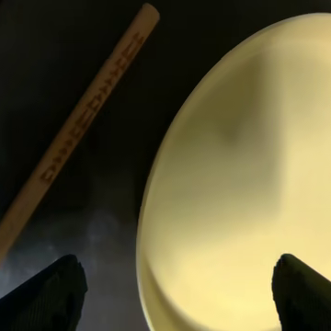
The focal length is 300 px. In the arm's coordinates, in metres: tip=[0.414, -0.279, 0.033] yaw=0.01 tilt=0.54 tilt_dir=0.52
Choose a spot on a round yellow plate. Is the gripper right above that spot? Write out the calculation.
Round yellow plate: pixel (292, 165)
Going straight down, the gripper lands at: (134, 231)
Offset right in the picture ≈ 0.086 m
Offset up in the picture ≈ 0.022 m
Picture right, in the arm's axes = (cos(yaw), sin(yaw)) = (cos(0.01), sin(0.01)) = (1.000, 0.010)
Picture up, in the arm's axes = (-sin(yaw), cos(yaw)) = (-0.010, 1.000)
Move = offset right × picture right + offset up × picture up = 0.086 × (1.000, 0.010) + 0.022 × (-0.010, 1.000) = (0.086, 0.023) m
New position = tip + move = (0.414, -0.279) + (0.086, 0.023) = (0.500, -0.256) m
Distance to move = √(0.086² + 0.023²) = 0.089 m
Lined up (within 0.02 m)? 0.089 ≥ 0.02, so no
